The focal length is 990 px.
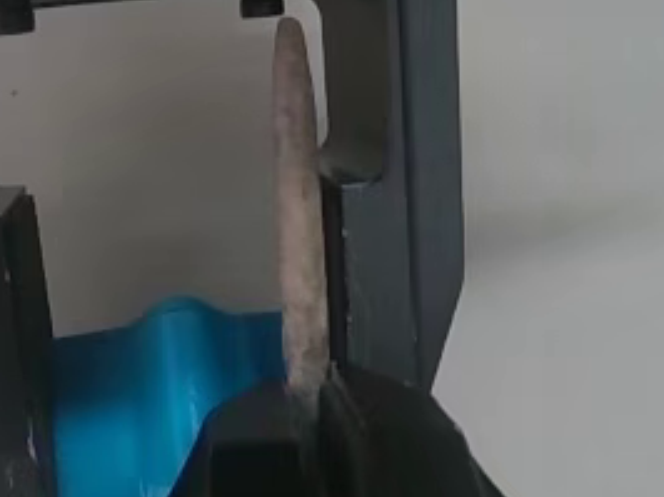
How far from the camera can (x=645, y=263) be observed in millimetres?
148

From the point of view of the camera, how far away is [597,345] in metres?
0.141

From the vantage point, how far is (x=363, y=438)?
0.260ft

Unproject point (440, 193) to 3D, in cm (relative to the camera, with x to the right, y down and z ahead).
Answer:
(1.1, -0.6, 10.4)

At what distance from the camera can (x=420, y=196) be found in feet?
0.340

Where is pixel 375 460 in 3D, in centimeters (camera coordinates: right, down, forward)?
(0.3, 1.6, 7.5)

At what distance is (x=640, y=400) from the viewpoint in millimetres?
138

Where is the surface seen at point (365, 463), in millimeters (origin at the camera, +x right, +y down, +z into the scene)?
(2, 17, 76)

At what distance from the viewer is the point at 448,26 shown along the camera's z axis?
104 millimetres

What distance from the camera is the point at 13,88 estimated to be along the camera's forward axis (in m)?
0.145

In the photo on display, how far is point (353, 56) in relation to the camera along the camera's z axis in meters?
0.111

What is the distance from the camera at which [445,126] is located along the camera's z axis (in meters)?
0.104

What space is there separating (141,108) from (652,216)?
0.254ft
